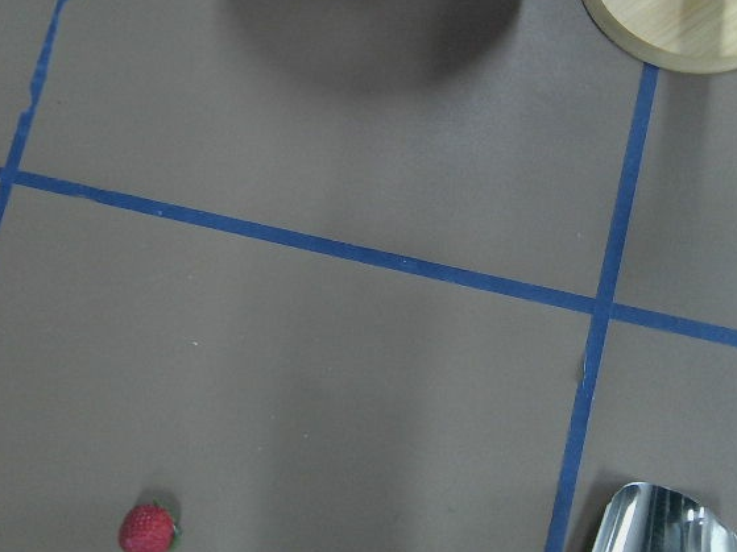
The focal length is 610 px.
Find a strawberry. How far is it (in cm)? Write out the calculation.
Position in the image: (149, 531)
Endpoints: (125, 517), (171, 546)
Size in pixels = √((171 − 125)² + (546 − 517)²) = 54 px
Physical size ≈ 3.2 cm
Distance from the camera = focal length × physical size / size in pixels = 610 × 3.2 / 54 = 36.1 cm
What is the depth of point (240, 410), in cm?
38.1
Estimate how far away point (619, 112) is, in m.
0.384
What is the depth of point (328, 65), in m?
0.405
